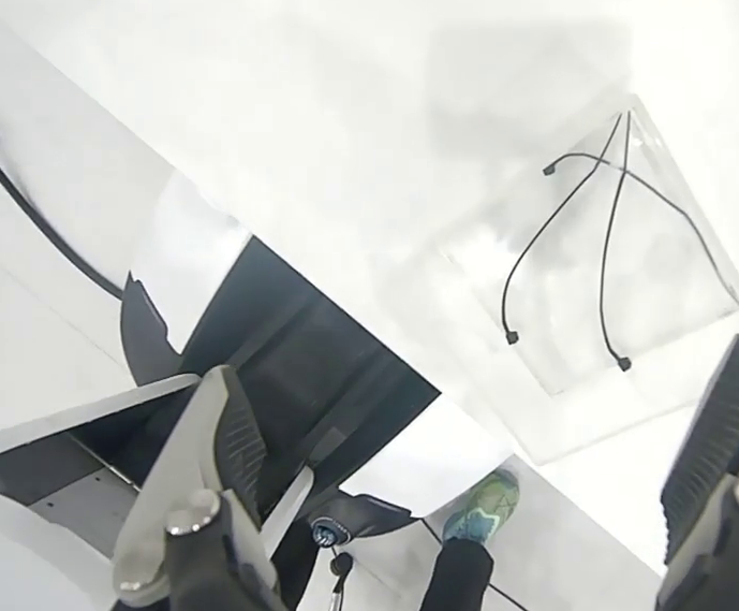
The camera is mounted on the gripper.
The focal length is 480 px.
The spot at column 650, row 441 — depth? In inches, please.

7.5in

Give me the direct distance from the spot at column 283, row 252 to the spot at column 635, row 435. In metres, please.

0.182m

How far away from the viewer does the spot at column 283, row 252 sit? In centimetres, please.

23.7cm

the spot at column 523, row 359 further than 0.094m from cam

yes

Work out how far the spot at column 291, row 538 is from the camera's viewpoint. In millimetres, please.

857mm

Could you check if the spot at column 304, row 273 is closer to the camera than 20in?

yes

